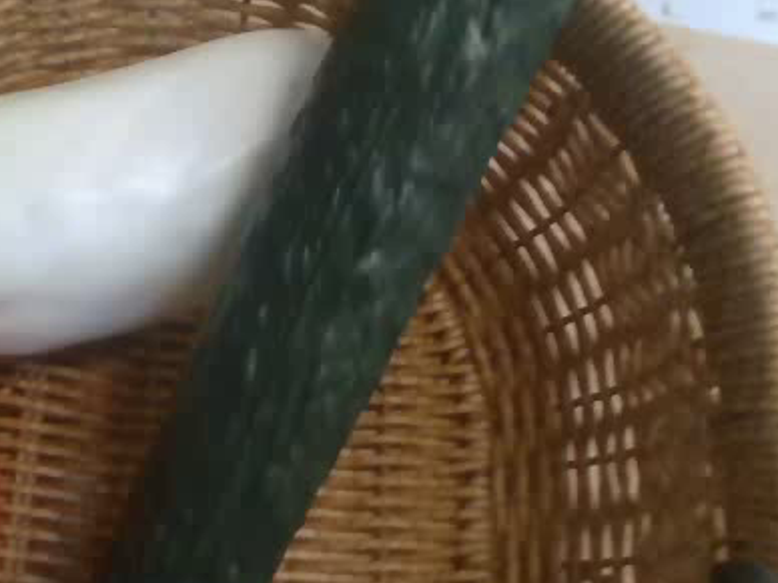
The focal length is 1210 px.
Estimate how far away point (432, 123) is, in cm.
22.6
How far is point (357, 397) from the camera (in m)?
0.233
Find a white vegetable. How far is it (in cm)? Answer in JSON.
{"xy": [37, 221], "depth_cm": 24.6}
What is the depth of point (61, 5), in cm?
30.2
